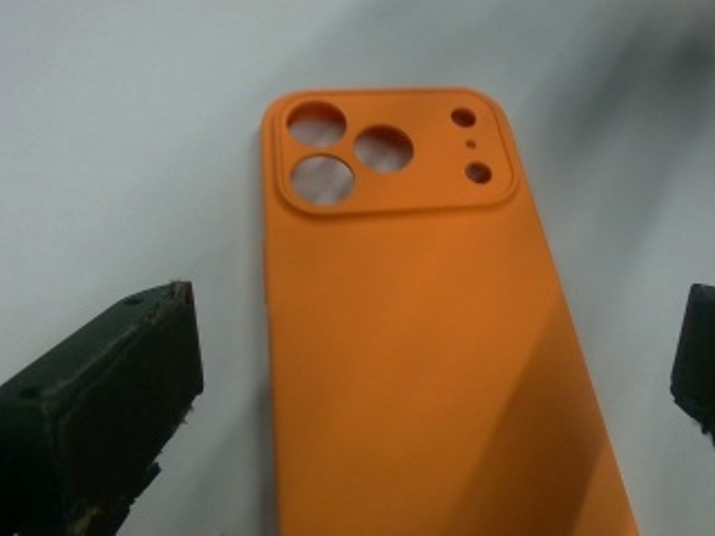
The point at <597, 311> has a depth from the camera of 133 millimetres.
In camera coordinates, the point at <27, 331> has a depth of 123 millimetres.
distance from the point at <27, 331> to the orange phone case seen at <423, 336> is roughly 96 millimetres
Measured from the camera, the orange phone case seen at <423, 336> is 115 millimetres away.
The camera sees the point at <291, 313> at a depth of 116 millimetres.
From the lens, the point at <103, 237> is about 135 millimetres away.
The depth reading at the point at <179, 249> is 135 millimetres.
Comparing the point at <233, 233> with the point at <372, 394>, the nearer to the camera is the point at <372, 394>.
